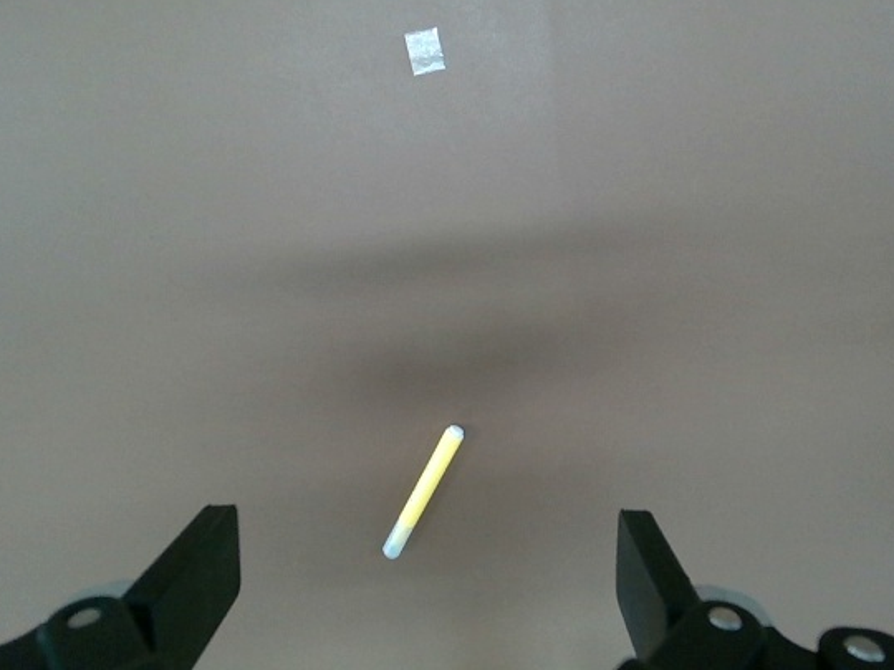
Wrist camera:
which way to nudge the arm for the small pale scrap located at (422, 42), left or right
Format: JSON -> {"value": "left"}
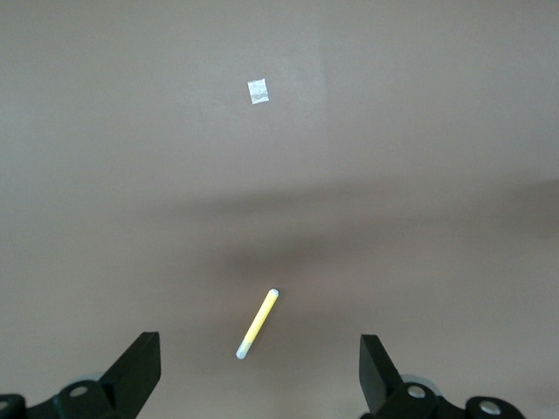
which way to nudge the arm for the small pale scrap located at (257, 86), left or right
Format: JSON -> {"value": "left"}
